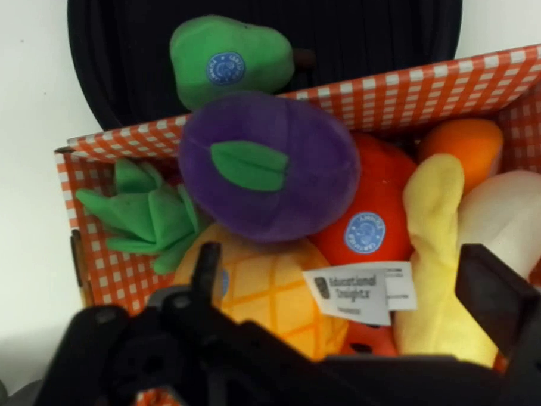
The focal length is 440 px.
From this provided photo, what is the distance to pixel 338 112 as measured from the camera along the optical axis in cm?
23.4

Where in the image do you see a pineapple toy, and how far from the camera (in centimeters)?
(269, 290), 19.9 centimeters

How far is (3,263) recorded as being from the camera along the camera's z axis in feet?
1.17

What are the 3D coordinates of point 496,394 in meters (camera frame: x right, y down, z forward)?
(0.040, 0.034, 0.080)

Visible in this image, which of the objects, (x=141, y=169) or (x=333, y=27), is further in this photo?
(x=333, y=27)

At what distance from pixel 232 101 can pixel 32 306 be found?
285 millimetres

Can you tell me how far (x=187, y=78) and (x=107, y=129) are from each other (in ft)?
0.26

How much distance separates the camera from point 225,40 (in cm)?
25.4

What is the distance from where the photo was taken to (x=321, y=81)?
31.1 cm

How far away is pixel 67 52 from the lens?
32.7 centimetres

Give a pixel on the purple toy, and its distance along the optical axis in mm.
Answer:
(313, 166), 180 mm

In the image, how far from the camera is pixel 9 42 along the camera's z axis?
329 millimetres

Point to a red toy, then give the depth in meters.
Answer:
(376, 182), 0.232 meters

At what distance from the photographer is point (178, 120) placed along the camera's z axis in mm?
224

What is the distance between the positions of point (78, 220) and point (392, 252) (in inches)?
6.82

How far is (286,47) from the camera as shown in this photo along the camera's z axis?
0.28m

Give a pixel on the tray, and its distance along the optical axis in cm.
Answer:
(364, 40), 30.7 cm

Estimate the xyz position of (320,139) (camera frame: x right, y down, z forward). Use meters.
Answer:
(0.021, -0.026, 0.183)

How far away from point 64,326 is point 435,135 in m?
0.32

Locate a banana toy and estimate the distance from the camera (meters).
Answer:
(432, 254), 0.214 meters

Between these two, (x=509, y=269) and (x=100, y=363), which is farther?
(x=509, y=269)

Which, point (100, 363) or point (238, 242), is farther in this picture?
point (238, 242)
